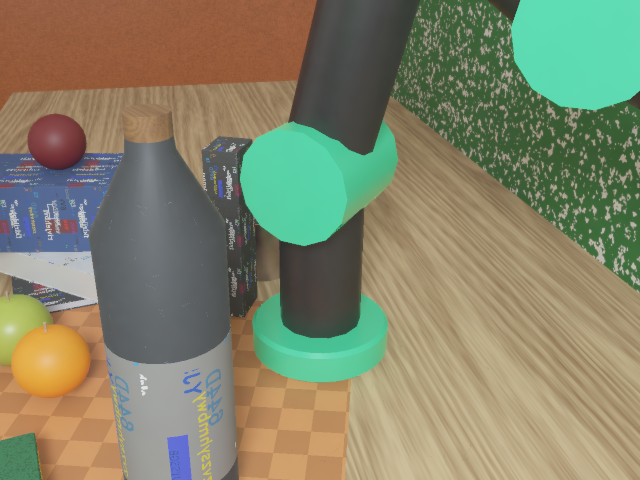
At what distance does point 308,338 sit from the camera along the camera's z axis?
706 millimetres

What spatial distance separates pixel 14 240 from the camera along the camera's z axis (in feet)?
2.752

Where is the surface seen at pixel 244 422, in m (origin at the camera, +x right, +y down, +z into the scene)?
(-0.068, 0.165, 0.645)

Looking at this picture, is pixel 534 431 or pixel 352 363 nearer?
pixel 534 431

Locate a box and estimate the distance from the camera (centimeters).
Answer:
(236, 216), 75.2 centimeters

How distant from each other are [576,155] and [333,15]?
53.2cm

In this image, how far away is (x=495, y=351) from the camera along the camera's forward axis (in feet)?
2.464

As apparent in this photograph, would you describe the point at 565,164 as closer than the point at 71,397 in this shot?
No

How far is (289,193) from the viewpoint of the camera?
2.065 feet

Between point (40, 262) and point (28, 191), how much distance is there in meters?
0.085

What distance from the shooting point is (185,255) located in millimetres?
436

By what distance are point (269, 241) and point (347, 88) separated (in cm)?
30.5

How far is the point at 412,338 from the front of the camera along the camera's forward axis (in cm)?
77.2

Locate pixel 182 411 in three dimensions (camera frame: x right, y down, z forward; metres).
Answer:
(-0.093, 0.116, 0.482)

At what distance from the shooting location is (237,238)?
0.763 m

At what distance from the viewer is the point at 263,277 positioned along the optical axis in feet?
2.890

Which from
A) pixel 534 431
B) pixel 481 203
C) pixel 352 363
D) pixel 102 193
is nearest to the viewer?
pixel 534 431

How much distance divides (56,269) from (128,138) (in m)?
0.450

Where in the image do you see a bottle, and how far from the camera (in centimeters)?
[165,310], 44.6 centimeters
